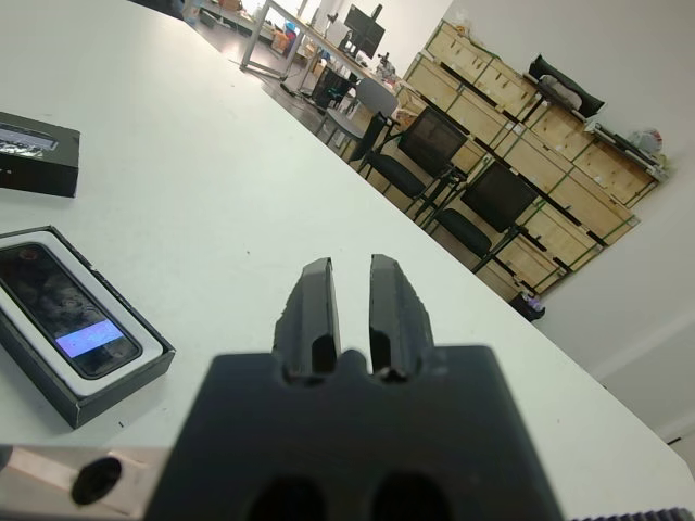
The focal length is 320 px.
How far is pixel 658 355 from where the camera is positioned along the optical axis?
7.980ft

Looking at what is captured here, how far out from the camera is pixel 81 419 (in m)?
0.140

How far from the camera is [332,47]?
2.927 m

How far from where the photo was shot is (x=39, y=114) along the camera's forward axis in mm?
266

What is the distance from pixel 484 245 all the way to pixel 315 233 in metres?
2.261

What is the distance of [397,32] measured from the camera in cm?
329.1

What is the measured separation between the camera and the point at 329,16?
3269 mm

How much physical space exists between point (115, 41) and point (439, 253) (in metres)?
0.603

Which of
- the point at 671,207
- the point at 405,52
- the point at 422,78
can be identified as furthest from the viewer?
the point at 405,52

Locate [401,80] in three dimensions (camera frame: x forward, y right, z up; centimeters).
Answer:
(296.4, 38.8, 182.1)

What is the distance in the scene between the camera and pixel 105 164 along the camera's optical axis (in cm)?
27.1

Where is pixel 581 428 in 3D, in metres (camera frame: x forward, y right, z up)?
(0.418, 0.291, -0.196)

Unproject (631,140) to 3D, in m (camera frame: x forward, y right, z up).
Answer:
(2.504, 2.153, 1.091)

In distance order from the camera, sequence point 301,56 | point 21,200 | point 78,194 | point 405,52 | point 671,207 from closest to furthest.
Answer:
point 21,200
point 78,194
point 671,207
point 405,52
point 301,56

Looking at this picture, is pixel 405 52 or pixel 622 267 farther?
pixel 405 52

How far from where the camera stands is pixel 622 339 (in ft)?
8.392

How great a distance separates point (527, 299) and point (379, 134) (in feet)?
6.126

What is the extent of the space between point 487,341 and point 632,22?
11.207 feet

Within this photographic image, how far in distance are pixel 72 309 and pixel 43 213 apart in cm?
10.2

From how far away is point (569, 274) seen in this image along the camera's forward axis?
270.2cm

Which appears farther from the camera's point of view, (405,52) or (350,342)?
(405,52)

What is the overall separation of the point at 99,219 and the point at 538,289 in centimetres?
310.2
